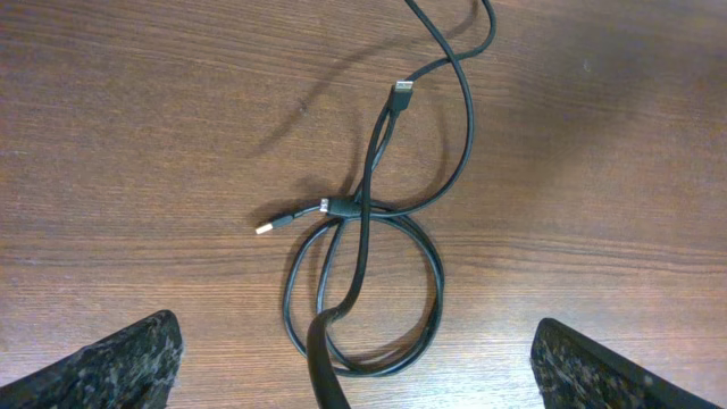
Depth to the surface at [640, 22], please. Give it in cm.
42.0 cm
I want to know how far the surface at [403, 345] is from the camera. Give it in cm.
32.9 cm
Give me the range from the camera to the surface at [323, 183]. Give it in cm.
32.0 cm
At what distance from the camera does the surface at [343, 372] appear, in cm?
30.9 cm
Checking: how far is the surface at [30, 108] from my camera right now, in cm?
27.1 cm
